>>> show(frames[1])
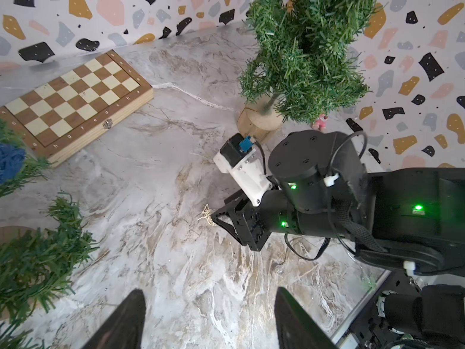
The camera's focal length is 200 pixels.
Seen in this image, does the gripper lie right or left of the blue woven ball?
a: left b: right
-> b
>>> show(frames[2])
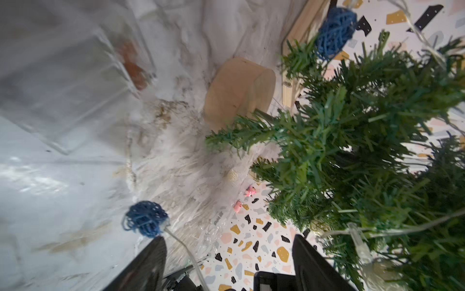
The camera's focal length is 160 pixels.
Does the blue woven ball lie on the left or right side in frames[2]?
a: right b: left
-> a
